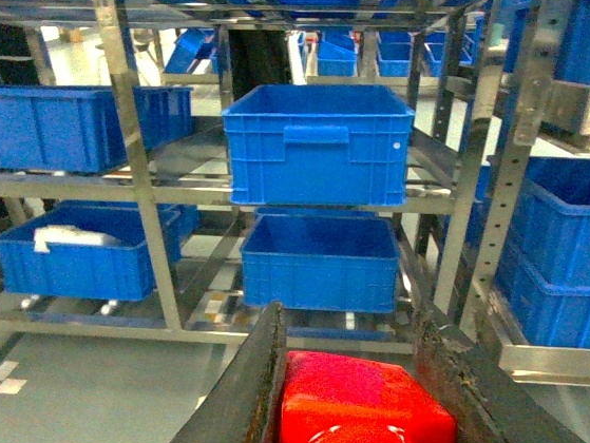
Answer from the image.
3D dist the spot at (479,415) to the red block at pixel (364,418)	1.8 cm
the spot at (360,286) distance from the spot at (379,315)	25.6 cm
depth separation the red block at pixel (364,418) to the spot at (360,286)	106.1 cm
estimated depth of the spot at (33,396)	126.5 cm
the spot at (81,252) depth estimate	116.2 cm
